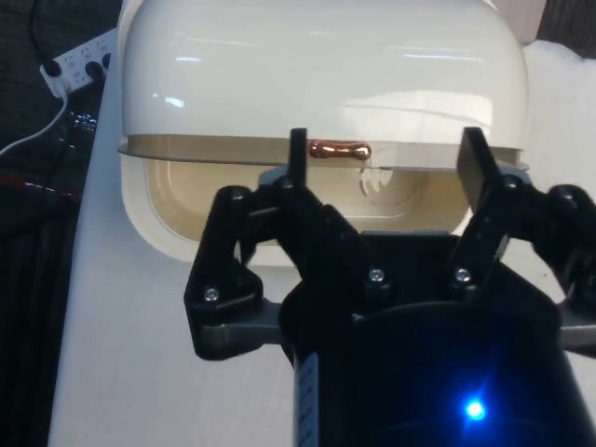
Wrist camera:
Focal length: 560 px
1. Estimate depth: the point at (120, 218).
26.2 inches
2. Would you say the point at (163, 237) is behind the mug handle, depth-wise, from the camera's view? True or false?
not in frame
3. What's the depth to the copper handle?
15.3 inches
